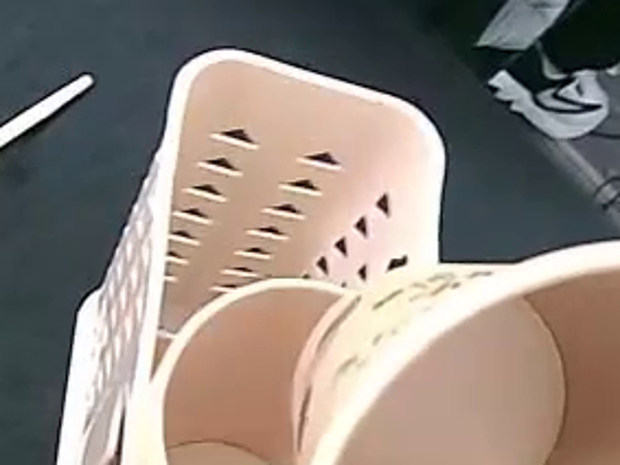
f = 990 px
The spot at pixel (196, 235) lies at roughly thirty-three centimetres from the camera.
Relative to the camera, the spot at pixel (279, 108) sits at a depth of twenty-eight centimetres.
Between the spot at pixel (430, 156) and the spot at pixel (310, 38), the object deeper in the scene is the spot at pixel (310, 38).
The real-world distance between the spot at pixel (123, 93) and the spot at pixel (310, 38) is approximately ten centimetres.
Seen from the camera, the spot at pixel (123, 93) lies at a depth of forty-three centimetres.
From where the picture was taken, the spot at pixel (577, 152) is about one hundred thirty-five centimetres away.
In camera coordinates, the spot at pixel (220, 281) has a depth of thirty-six centimetres.
